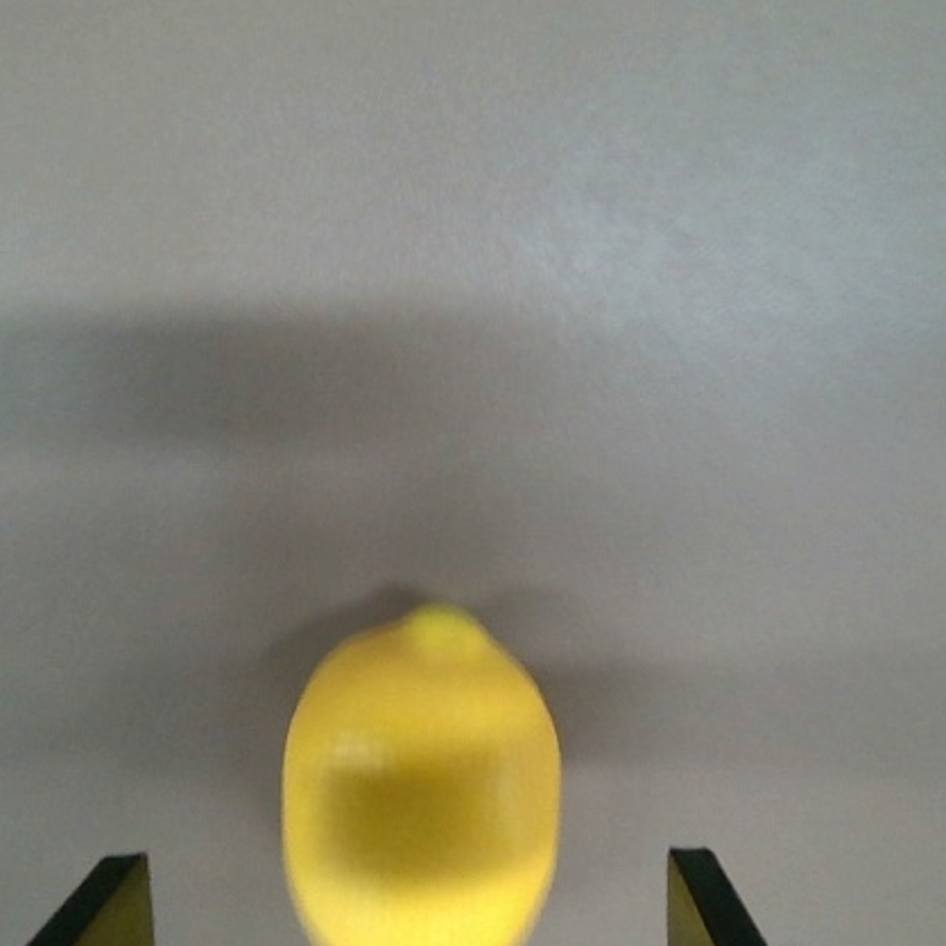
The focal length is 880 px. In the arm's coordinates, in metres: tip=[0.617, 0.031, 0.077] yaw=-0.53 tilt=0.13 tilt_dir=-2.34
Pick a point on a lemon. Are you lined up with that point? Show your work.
Lemon: at (422, 827)
Spot straight below the gripper: (417, 813)
Offset right in the image: about 0.001 m
Offset up in the image: about -0.003 m
Image right, in the arm's axes = (cos(yaw), sin(yaw)) = (cos(-0.53), sin(-0.53)) = (0.863, -0.506)
Image up, in the arm's axes = (-sin(yaw), cos(yaw)) = (0.506, 0.863)
Move = offset right * image right + offset up * image up = 0.001 * (0.863, -0.506) + (-0.003) * (0.506, 0.863) = (-0.001, -0.003) m
Target = tip + move = (0.617, 0.031) + (-0.001, -0.003) = (0.616, 0.028) m
Distance to move = sqrt((-0.001)^2 + (-0.003)^2) = 0.003 m
Lined up (within 0.02 m)? 0.003 < 0.02, so yes
